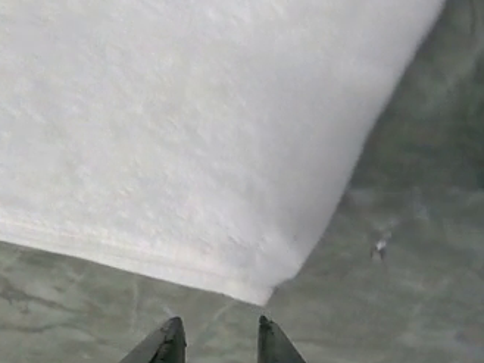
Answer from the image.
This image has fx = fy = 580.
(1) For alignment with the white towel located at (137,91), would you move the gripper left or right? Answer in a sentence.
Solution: The side of the gripper that the white towel located at (137,91) is on is the left.
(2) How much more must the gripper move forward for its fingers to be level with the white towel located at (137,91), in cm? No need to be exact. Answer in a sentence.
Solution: Looking down the gripper's axis, the fingertips are behind the white towel located at (137,91) by 6 centimetres.
